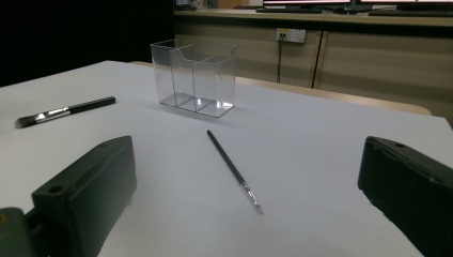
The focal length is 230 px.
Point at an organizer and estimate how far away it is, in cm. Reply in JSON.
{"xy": [193, 63], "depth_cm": 33.3}
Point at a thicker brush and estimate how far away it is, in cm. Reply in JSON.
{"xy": [26, 121], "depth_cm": 33.7}
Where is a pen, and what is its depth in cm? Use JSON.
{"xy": [240, 180], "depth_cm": 23.4}
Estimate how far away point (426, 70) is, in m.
1.18
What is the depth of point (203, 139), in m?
0.31
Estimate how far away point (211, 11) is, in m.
1.52
